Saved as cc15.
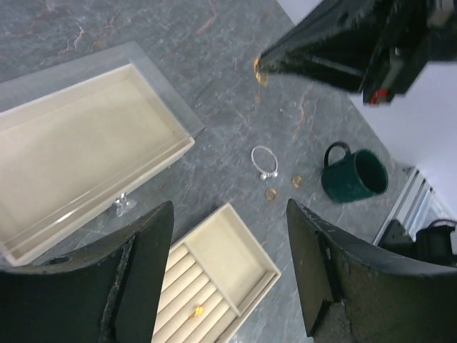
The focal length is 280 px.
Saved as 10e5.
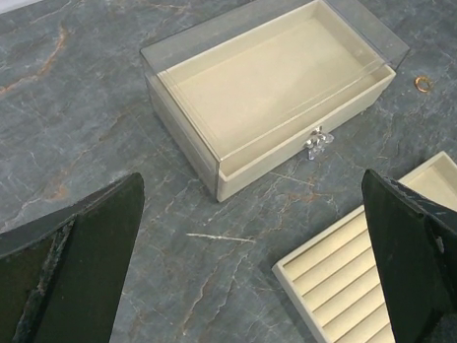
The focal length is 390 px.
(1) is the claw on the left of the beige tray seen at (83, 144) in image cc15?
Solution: no
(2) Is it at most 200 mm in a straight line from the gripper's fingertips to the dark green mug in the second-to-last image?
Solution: no
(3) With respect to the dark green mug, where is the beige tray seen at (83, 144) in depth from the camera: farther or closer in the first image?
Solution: closer
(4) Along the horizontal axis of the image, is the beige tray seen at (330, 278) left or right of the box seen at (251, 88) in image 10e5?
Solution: right
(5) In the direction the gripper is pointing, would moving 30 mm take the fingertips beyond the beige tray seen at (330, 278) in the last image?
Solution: no
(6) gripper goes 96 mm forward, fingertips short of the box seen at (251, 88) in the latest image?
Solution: yes
